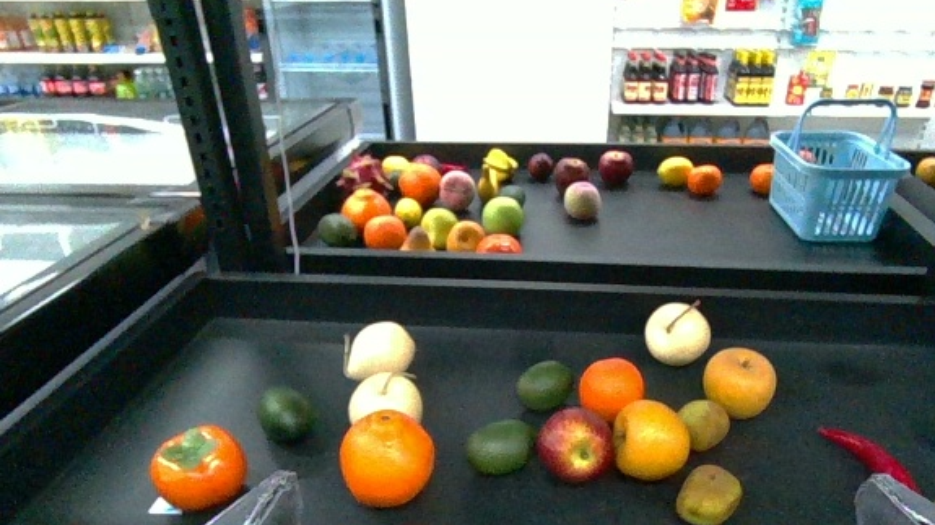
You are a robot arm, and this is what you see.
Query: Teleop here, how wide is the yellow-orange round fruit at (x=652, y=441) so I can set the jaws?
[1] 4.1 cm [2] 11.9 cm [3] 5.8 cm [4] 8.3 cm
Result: 4
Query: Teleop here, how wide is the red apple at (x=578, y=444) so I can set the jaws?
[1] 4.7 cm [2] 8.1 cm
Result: 2
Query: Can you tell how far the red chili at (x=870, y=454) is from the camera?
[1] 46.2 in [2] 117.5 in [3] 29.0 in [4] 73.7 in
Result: 3
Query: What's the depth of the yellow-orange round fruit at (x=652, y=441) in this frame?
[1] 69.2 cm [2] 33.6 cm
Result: 1
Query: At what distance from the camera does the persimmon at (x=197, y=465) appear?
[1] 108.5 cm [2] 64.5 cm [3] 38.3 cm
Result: 2
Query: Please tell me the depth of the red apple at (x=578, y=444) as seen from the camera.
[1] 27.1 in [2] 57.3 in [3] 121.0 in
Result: 1
